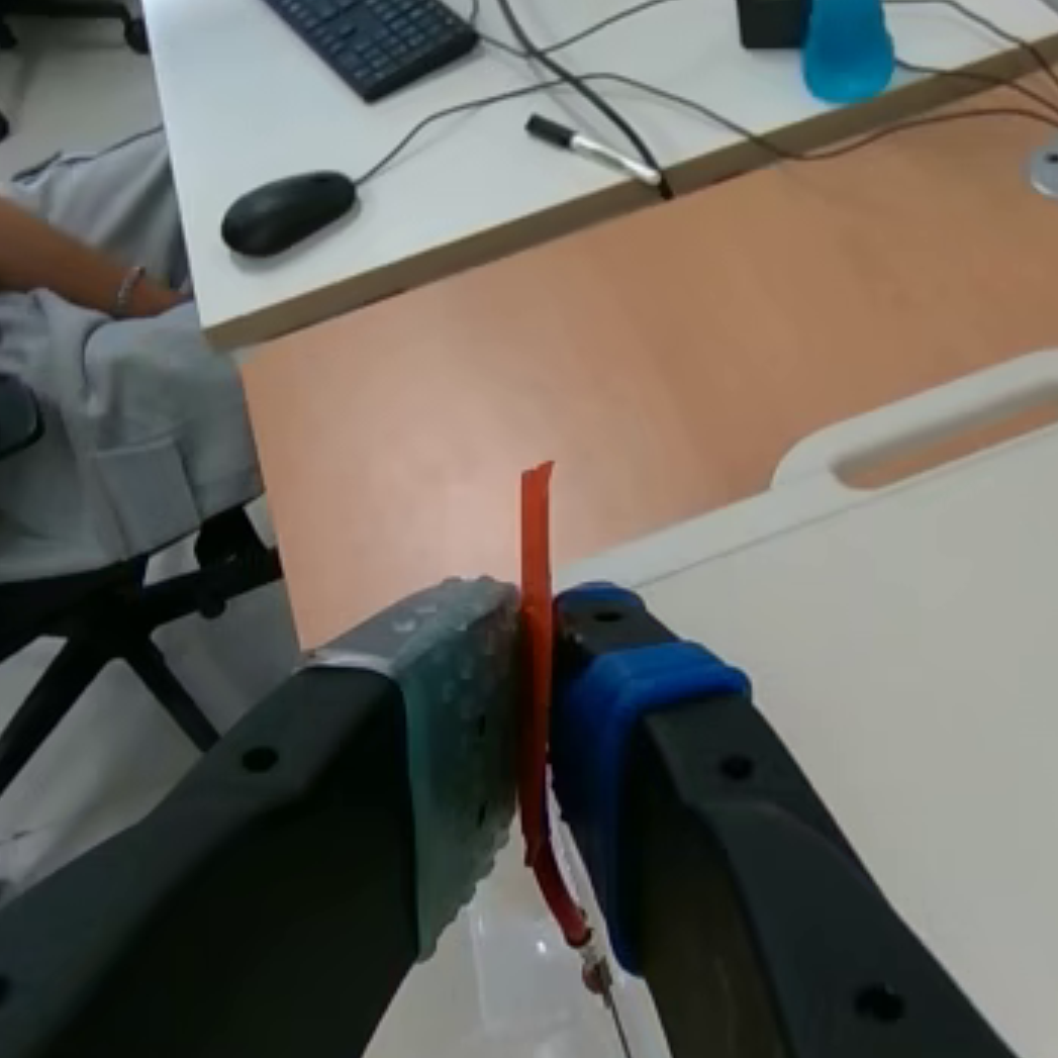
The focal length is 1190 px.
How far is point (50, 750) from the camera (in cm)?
151.8
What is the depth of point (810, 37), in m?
0.869
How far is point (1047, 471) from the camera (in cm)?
39.8
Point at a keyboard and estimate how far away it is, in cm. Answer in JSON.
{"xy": [350, 1], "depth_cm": 104.1}
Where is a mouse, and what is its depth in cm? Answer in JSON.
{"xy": [289, 210], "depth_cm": 86.6}
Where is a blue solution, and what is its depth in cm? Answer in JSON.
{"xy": [850, 46], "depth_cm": 85.8}
